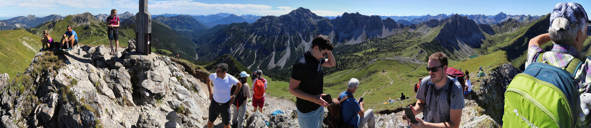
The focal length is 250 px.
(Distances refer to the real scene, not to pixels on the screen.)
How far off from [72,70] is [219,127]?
6.53 metres

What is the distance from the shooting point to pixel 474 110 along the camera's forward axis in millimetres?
12569

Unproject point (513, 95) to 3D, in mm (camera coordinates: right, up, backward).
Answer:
(1870, -271, -2212)

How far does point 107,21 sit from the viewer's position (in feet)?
41.5

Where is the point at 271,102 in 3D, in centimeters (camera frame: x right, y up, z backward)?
(-359, -560, -3774)

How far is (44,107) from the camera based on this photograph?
9612mm

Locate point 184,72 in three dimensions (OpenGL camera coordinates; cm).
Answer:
(-844, -62, -1934)

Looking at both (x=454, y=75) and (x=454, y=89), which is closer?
(x=454, y=89)

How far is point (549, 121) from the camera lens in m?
2.00

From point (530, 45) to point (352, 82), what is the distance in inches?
162

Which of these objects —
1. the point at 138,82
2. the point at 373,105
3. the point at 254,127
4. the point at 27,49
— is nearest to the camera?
the point at 254,127

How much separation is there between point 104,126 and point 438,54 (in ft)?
35.5

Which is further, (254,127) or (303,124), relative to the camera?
(254,127)

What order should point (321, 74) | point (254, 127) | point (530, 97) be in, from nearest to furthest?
point (530, 97) < point (321, 74) < point (254, 127)

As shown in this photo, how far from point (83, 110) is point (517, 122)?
39.8 ft

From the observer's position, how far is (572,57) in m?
2.27

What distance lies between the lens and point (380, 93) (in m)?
75.3

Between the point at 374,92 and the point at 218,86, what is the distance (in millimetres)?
77270

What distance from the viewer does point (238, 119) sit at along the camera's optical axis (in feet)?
33.4

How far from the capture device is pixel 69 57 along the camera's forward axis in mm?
11297

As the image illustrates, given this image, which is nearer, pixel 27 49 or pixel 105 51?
pixel 105 51

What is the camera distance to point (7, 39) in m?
43.2

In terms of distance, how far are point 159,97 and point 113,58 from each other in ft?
10.3
